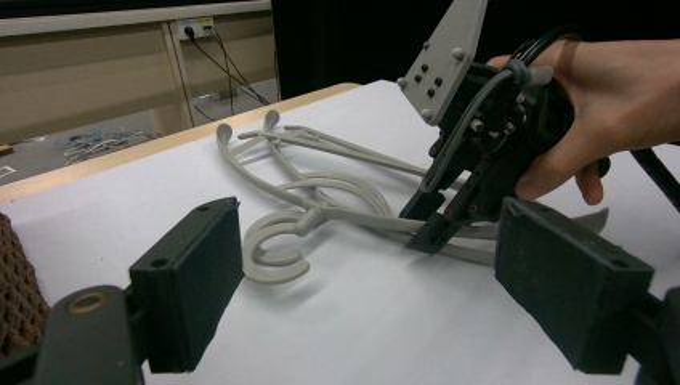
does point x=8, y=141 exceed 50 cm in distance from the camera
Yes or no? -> Yes
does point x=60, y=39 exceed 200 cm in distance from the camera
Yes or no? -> No
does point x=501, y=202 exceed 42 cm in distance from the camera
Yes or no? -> No
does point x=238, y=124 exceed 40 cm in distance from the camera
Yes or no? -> Yes
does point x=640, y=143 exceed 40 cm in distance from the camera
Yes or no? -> No
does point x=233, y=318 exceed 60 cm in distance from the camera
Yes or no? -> No
